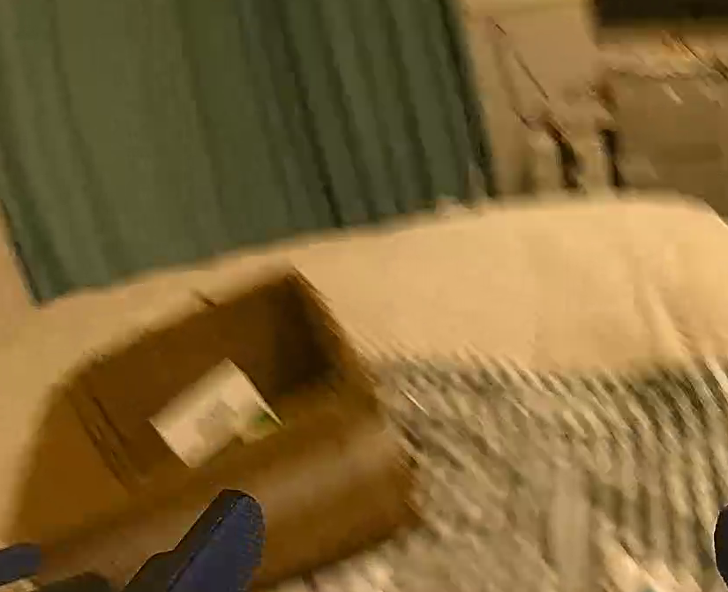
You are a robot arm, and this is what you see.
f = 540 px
closer one (the surface at 580,247, the surface at 153,6)	the surface at 580,247
depth to the surface at 611,166	177 cm
depth at the surface at 466,26	212 cm
the surface at 426,424 distance from viewpoint	47 cm
dist the surface at 466,26 to the surface at 216,370	209 cm
